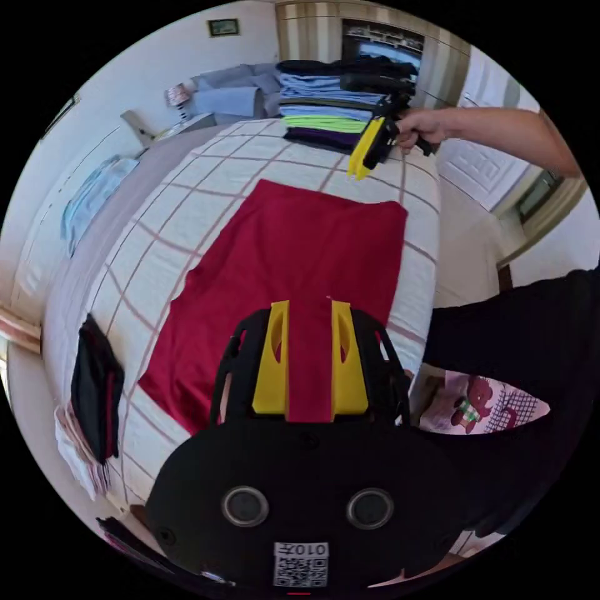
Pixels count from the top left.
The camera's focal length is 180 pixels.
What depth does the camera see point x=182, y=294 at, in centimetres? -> 30.3 cm.
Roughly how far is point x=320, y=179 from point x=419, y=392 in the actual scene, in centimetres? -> 113.1 cm.
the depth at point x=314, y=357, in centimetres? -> 26.9 cm.
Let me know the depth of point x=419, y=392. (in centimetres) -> 80.9 cm.
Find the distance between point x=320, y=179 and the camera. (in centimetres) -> 39.5 cm.
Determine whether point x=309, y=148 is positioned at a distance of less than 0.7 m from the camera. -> Yep.
